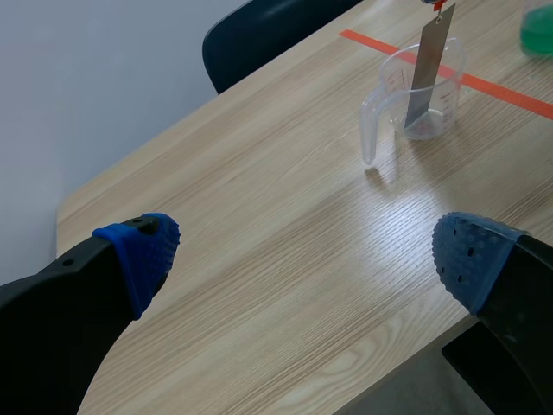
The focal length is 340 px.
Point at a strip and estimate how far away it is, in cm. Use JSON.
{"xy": [523, 101], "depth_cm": 39.8}
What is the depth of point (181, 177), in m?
0.56
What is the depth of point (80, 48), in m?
0.73
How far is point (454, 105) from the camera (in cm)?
38.7
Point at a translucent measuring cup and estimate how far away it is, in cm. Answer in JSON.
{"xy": [392, 95], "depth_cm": 36.6}
